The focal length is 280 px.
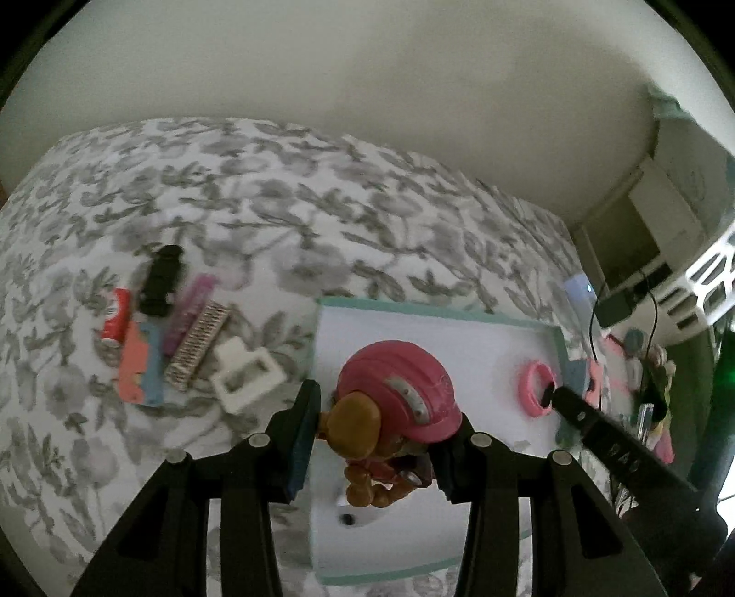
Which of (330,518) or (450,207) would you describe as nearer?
(330,518)

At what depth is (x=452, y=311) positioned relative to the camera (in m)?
0.257

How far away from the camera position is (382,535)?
0.580 ft

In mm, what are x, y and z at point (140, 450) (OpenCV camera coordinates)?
(-183, 110, 155)

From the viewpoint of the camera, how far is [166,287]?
0.643 ft

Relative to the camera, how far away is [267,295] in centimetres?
24.5

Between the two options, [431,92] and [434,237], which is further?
[431,92]

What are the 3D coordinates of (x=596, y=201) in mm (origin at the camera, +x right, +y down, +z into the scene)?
(546, -271, 466)

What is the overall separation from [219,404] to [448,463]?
18.6 cm

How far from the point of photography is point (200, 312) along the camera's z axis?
0.694ft

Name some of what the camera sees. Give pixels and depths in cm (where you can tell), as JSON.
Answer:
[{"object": "pink ring", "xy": [535, 388]}, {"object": "bedspread", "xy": [322, 207], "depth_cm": 30.0}, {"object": "figurine", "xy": [395, 413], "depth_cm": 8.7}, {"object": "tray", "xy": [437, 315], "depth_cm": 25.8}]

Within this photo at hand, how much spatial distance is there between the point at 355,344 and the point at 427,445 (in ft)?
0.511

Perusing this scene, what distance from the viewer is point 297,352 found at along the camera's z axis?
231mm

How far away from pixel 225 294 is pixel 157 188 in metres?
0.204

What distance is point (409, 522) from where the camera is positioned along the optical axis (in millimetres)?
186

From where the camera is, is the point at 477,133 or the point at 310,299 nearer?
the point at 310,299

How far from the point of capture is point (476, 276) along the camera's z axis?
0.322 meters

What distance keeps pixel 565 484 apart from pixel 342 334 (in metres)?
0.207
